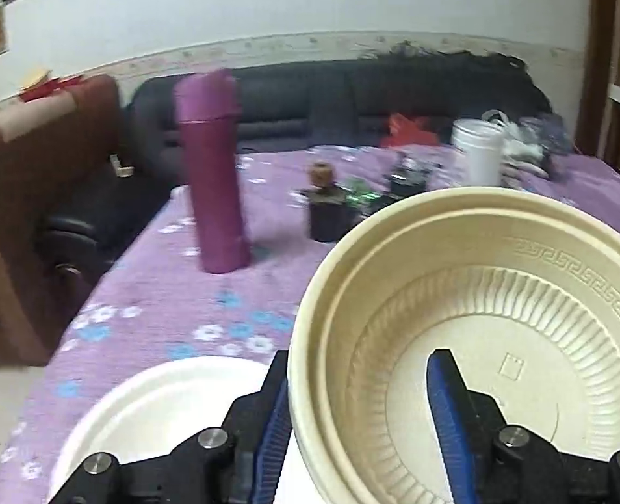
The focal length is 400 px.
Which is further off, point (319, 121) or point (548, 192)?
=> point (319, 121)
Let me know whether point (95, 115) is farther from the camera than 2000 mm. Write 1 for yes and 0 for no.
=> 0
distance from camera to point (303, 415) in mm? Number only.
=> 94
From where the camera stands, is point (377, 371) or point (491, 429) closer?
=> point (491, 429)
Is point (405, 229) less than 190 mm out from the lens? Write 1 for yes and 0 for no.
=> 1
How distant is point (548, 192) from point (377, 371) in mm? Number only.
=> 615
